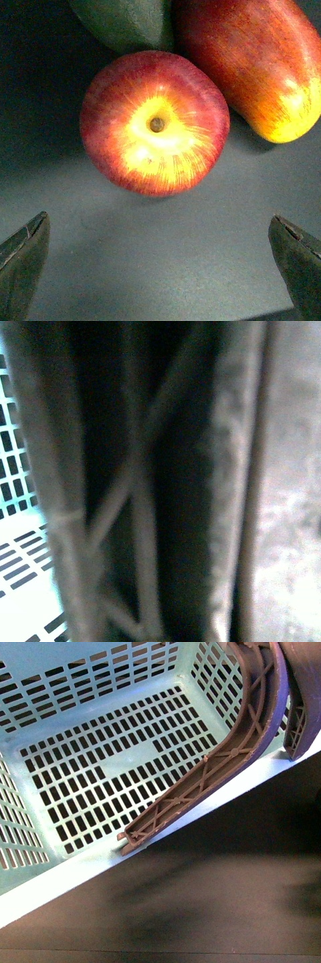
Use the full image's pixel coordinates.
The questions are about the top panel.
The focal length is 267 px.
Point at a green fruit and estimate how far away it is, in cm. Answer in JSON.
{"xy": [124, 20], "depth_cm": 15.5}
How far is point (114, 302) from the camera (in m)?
0.19
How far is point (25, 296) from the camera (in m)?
0.08
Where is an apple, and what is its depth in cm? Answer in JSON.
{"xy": [155, 123], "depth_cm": 13.1}
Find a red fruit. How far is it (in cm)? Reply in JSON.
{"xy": [257, 60], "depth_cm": 14.3}
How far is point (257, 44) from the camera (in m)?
0.14
